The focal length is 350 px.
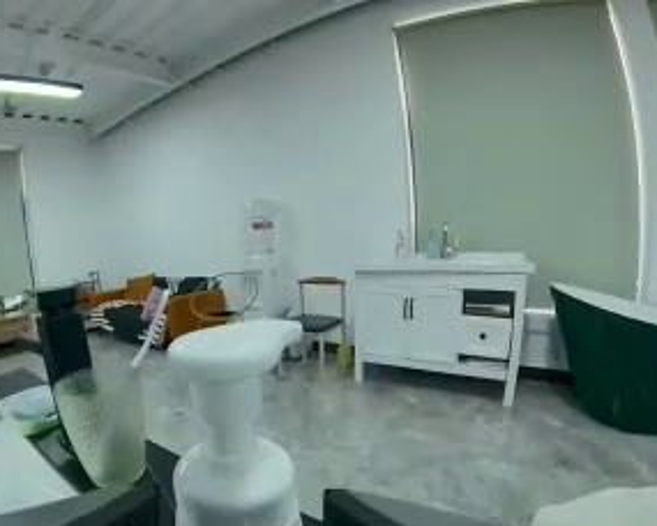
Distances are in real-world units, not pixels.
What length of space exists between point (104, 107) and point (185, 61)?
1481 millimetres

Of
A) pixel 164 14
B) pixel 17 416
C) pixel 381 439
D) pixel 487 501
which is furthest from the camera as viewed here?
pixel 164 14

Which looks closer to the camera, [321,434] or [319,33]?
[321,434]

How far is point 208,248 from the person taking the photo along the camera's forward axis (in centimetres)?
333.9

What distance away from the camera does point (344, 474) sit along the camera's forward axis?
1.298m

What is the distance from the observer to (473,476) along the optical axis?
1.280m

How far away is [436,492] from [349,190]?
2112 millimetres

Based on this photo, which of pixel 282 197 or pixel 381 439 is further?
pixel 282 197

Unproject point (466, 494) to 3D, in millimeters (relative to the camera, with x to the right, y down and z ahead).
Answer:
(578, 855, 1172)

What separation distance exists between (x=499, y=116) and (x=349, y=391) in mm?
2051

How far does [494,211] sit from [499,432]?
4.661 ft

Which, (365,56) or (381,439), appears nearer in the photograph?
(381,439)

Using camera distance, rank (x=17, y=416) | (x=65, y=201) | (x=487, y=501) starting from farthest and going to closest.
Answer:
(x=65, y=201) > (x=487, y=501) > (x=17, y=416)

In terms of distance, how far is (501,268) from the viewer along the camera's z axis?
186.5 centimetres

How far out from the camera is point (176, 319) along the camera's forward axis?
9.397ft

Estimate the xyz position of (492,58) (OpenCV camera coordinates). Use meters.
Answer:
(1.159, -1.392, 2.274)

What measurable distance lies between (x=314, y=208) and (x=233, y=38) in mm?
1659

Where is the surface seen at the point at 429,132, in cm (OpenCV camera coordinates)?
(73.4, -92.1, 250.5)

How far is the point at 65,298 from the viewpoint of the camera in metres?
0.280

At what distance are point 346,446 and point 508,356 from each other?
3.401ft

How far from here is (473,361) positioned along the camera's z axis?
1.973m

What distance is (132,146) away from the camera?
3712 millimetres

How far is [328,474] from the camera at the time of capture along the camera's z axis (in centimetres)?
129.5
